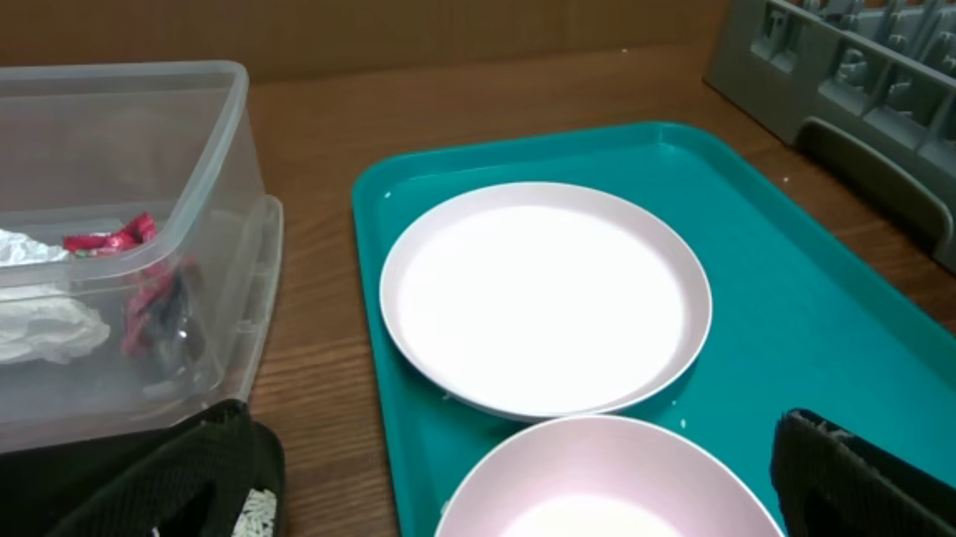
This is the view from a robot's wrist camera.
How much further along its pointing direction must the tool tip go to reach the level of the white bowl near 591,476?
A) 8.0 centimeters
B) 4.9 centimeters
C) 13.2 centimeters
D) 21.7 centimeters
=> A
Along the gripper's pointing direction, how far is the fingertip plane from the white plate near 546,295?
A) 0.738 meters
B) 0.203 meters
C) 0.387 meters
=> B
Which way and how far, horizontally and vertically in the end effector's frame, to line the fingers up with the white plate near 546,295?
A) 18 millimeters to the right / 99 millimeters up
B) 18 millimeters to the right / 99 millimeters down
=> B
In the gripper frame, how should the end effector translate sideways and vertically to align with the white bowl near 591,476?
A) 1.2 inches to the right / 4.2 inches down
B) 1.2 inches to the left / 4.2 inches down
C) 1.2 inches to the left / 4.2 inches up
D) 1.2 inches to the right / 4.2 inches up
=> A
